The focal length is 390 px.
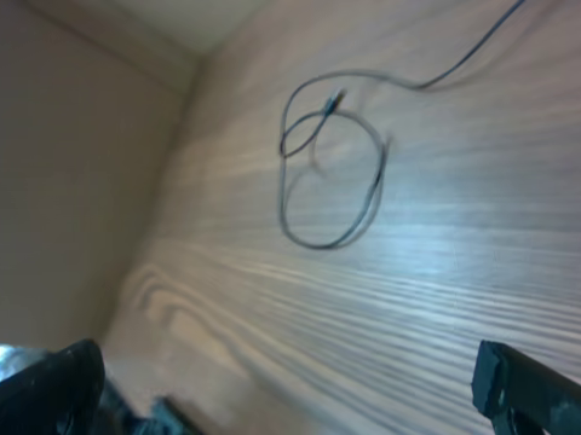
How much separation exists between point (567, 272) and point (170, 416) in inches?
18.85

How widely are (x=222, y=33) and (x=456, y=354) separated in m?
0.873

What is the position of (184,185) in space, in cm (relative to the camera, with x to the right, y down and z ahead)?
(-21.6, -6.6, 80.5)

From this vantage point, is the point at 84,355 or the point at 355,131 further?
the point at 355,131

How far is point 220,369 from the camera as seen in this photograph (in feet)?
1.617

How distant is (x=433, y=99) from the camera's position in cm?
36.6

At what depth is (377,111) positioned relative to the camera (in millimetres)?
423

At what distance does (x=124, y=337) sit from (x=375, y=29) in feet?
2.368

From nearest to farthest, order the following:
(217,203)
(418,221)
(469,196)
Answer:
(469,196) < (418,221) < (217,203)

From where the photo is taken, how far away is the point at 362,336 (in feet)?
1.123

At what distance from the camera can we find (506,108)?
0.307 metres

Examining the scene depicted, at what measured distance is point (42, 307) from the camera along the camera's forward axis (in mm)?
816

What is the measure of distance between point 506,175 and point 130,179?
83.4 centimetres

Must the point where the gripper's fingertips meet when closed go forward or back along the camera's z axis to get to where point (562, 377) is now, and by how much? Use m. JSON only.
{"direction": "back", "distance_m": 0.022}

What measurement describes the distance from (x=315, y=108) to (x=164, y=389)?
0.469 metres

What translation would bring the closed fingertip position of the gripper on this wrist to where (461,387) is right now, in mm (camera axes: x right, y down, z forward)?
(116, 82, 171)

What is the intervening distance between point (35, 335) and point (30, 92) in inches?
19.86

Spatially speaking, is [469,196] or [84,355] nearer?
[84,355]

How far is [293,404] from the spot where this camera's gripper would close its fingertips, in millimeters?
321

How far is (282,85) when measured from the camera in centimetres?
61.3

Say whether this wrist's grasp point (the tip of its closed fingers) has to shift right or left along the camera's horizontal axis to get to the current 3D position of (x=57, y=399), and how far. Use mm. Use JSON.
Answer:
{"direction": "left", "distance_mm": 47}

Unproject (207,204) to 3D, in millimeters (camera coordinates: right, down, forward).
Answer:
(-144, -22, 687)

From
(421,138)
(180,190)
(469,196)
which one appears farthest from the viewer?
(180,190)

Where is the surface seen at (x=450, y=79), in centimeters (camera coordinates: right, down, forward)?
(14.8, -12.8, 35.9)

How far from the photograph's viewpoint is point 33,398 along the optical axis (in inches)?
2.75

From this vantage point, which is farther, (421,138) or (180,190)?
(180,190)

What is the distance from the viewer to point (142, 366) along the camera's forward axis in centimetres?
68.1
